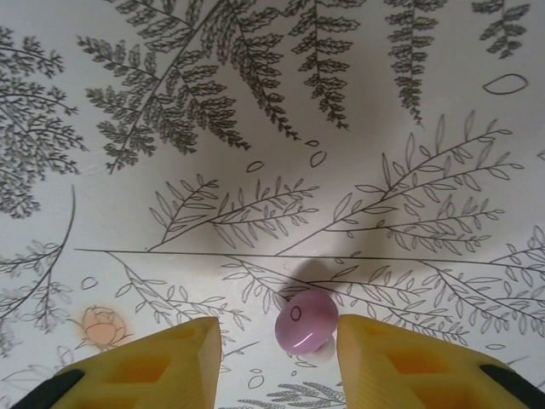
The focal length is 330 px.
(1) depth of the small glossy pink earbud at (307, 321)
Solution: 10 centimeters
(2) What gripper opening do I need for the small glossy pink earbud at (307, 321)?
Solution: 2 centimeters
